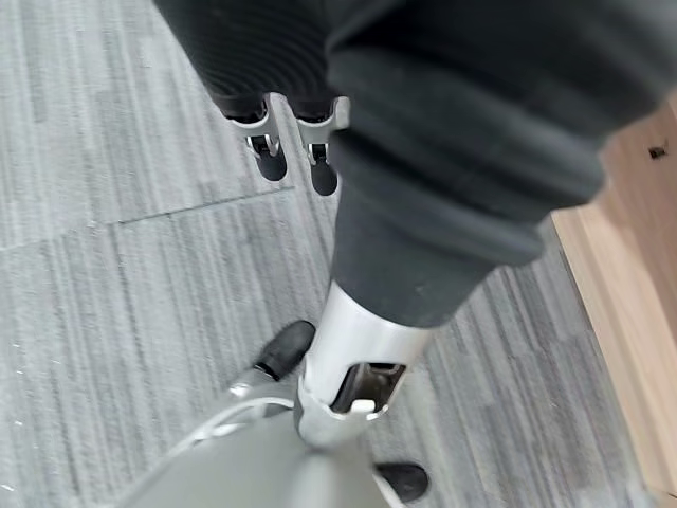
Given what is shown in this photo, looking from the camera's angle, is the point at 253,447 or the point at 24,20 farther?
the point at 24,20

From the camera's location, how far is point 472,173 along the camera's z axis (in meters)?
0.05

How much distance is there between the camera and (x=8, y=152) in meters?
0.56

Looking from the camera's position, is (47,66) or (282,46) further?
(47,66)

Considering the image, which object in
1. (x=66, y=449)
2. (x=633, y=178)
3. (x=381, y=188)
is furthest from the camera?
(x=633, y=178)

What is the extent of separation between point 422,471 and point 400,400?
0.12m

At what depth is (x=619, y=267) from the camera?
642 millimetres

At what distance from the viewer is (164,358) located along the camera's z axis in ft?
1.80

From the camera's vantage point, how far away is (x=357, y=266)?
6.8cm

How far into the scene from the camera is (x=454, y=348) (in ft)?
2.05

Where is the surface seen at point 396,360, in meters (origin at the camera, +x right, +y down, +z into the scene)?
(0.012, 0.022, 0.082)

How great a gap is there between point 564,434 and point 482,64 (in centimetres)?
77.7

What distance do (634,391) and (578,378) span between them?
92 millimetres

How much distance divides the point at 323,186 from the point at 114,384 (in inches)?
21.55

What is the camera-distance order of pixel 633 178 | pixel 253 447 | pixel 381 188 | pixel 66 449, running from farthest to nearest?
pixel 633 178 → pixel 66 449 → pixel 253 447 → pixel 381 188

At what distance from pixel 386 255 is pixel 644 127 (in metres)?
0.95

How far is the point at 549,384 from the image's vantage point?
642 millimetres

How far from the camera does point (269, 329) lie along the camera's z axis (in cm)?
58.1

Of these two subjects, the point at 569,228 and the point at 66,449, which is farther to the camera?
the point at 569,228

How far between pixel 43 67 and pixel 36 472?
0.68 m

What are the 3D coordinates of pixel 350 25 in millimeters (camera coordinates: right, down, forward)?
(1, -38, 51)

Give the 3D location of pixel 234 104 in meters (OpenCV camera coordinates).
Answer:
(-0.037, -0.056, 0.111)

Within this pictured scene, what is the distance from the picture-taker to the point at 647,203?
67.6 centimetres
